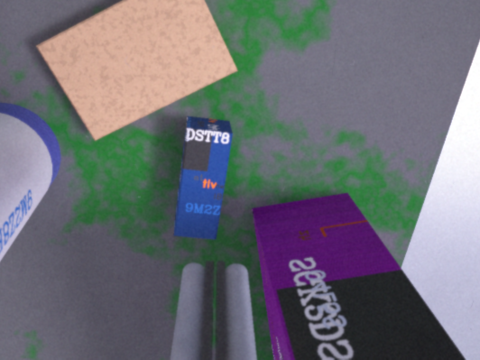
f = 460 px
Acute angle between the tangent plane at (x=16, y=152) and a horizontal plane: 90°
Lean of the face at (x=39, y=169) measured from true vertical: 0°
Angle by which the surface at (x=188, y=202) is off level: 0°
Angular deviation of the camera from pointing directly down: 25°
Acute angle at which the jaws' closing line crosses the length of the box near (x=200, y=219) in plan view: 83°
